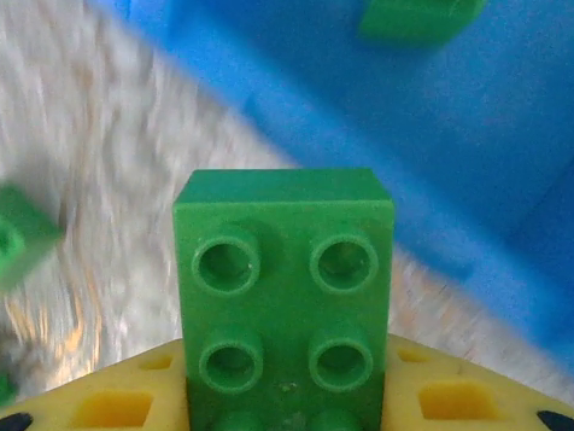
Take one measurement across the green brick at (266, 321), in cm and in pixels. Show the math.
Actual size ~ 3.0 cm
Endpoints: (182, 321), (386, 321)
Size in the image = 386 - 182 = 204 px
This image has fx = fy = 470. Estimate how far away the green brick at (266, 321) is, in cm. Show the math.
Depth = focal length * actual size / size in the image = 470 * 3.0 / 204 = 6.9 cm
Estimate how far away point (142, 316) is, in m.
0.181
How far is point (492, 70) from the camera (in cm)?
17.7
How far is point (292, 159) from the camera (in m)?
0.125
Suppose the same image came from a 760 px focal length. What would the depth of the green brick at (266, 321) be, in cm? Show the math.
Depth = focal length * actual size / size in the image = 760 * 3.0 / 204 = 11.2 cm
